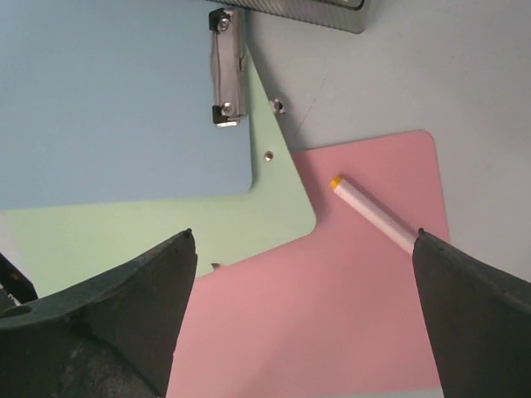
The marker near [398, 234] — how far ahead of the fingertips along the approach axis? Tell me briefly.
Still 89 millimetres.
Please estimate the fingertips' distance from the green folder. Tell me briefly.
Looks like 319 millimetres.
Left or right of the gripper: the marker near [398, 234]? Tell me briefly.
Right for the marker near [398, 234].
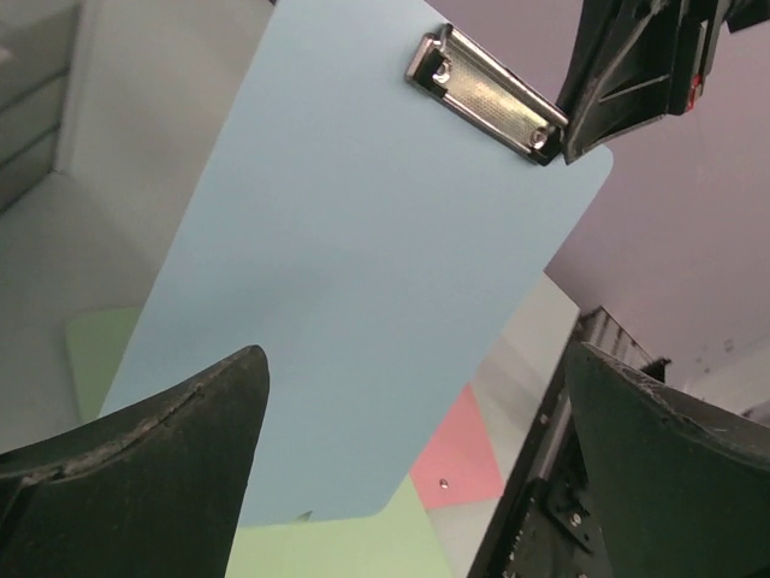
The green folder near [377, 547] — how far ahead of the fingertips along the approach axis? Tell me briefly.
Still 17 millimetres.
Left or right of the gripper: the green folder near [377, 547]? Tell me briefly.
Left for the green folder near [377, 547].
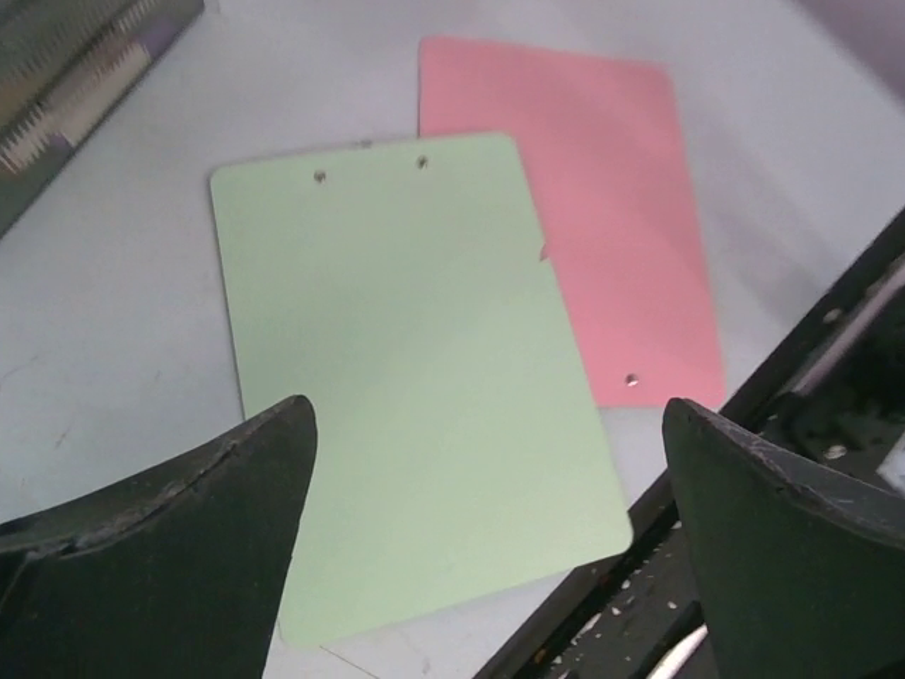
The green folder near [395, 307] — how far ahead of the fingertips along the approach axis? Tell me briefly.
Still 194 millimetres.
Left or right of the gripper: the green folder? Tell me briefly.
Left for the green folder.
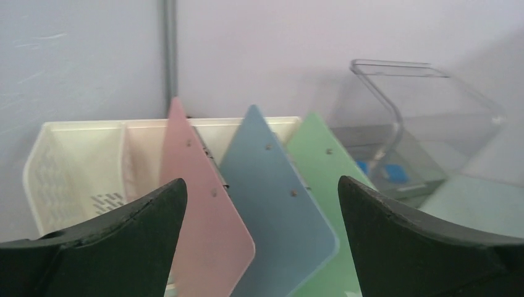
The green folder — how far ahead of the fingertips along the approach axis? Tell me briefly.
Still 122 millimetres.
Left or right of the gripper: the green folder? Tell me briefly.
Right for the green folder.
